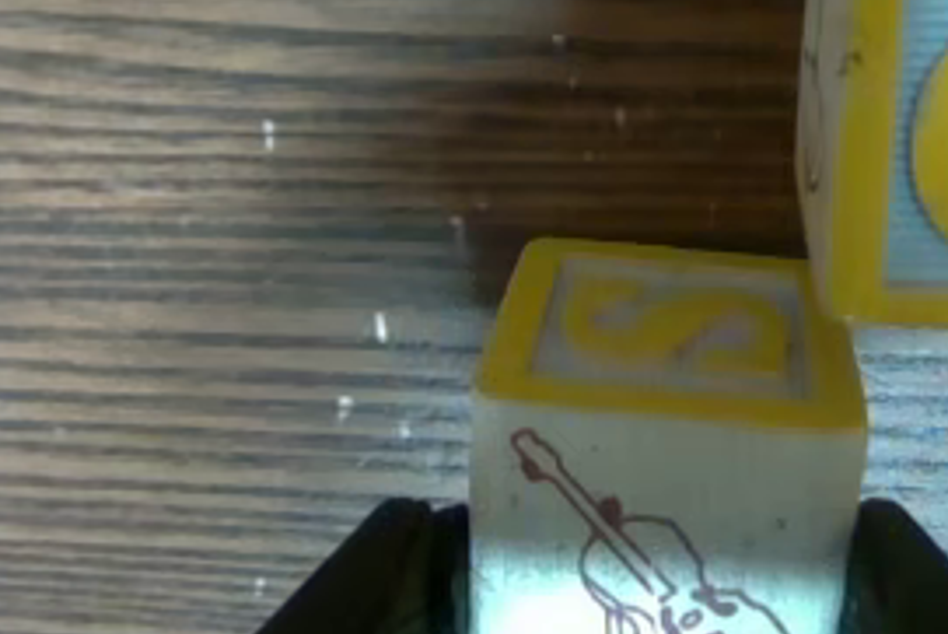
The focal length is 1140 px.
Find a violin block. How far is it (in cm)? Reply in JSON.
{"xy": [666, 453], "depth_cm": 8.5}
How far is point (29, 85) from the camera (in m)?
0.112
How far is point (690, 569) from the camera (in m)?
0.088
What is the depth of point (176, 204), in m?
0.115
